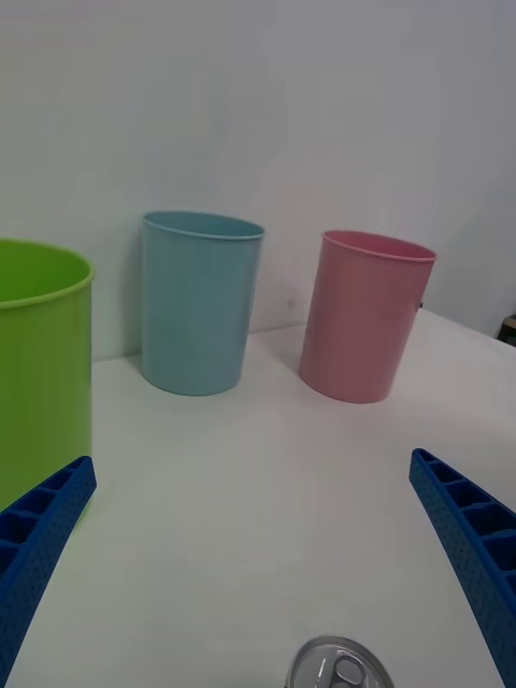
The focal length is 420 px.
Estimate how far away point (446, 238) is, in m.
1.065
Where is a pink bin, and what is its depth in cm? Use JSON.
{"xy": [364, 304], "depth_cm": 56.9}
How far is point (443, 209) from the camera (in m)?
0.999
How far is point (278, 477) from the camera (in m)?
0.466
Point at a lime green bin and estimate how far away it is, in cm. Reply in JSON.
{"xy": [45, 306], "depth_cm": 26.3}
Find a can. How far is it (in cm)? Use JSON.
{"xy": [321, 660], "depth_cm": 20.5}
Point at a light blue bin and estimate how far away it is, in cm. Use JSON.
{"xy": [198, 285], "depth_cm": 51.8}
